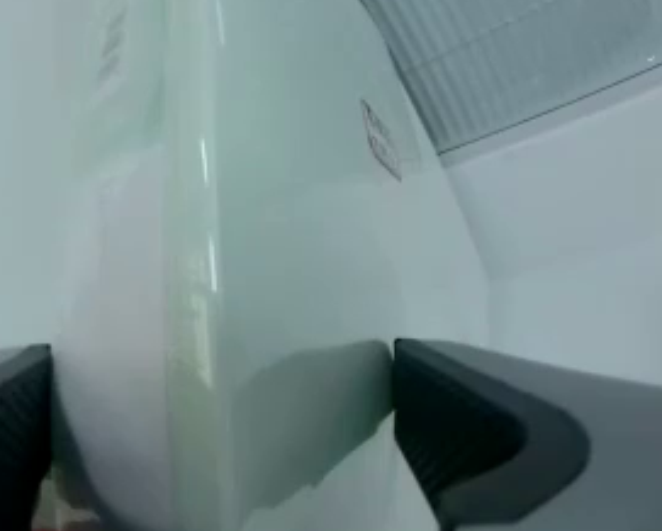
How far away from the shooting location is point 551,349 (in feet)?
1.82

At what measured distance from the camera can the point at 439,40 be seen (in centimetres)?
50.2

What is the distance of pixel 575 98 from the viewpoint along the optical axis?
50.6 centimetres

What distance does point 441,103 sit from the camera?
570mm

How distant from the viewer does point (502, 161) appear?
1.938ft

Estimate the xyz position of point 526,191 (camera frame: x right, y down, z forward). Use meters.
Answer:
(0.337, -0.112, 0.608)

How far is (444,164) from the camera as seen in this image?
620 millimetres

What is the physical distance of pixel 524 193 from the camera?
0.61m

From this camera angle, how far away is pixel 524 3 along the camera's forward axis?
43.4 cm

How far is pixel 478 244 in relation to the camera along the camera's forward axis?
68.8 centimetres
